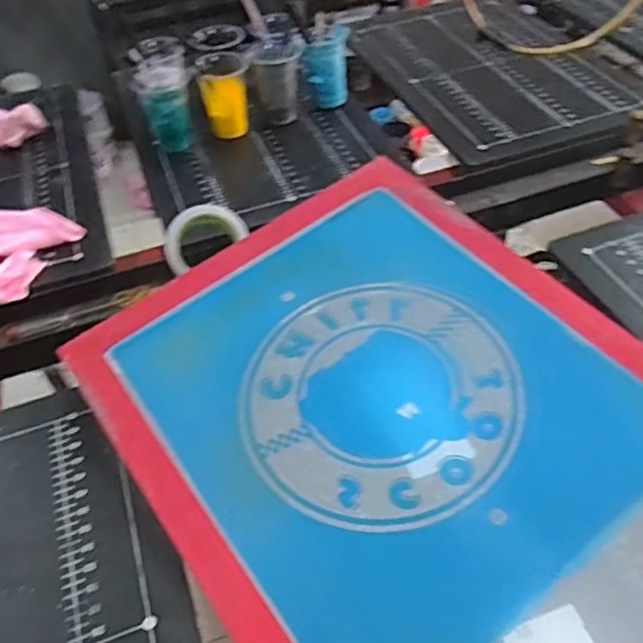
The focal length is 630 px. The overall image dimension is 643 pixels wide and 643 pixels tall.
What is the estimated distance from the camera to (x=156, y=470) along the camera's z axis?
595 millimetres

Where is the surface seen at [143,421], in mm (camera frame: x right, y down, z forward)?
(-181, 102, 635)

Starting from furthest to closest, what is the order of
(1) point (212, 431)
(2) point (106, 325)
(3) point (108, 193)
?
(3) point (108, 193) > (2) point (106, 325) > (1) point (212, 431)

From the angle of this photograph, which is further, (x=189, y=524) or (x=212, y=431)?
(x=212, y=431)

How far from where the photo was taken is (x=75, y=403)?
73.0cm

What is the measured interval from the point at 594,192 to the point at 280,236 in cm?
49.2

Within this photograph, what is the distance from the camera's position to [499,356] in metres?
0.632

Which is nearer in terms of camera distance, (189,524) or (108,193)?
(189,524)

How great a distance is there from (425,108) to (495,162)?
0.683ft

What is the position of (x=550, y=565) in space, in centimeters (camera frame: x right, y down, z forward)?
(18.9, 20.2, 51.7)

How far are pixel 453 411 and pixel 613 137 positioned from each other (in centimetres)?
63.0

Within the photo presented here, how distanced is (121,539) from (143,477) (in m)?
0.071

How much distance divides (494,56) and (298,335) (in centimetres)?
92.5

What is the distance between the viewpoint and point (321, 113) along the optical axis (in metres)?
1.148

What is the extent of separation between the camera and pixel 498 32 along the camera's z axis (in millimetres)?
1377

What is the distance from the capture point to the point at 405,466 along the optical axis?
57.3 centimetres

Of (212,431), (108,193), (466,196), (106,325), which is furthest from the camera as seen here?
(108,193)

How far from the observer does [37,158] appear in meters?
1.084

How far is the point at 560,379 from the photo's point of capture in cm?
60.4

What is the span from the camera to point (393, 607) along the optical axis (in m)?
0.512

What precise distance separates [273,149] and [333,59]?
19.0cm

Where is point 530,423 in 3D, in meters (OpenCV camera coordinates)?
(0.195, 0.096, 0.585)

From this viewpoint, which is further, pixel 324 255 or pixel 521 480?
pixel 324 255
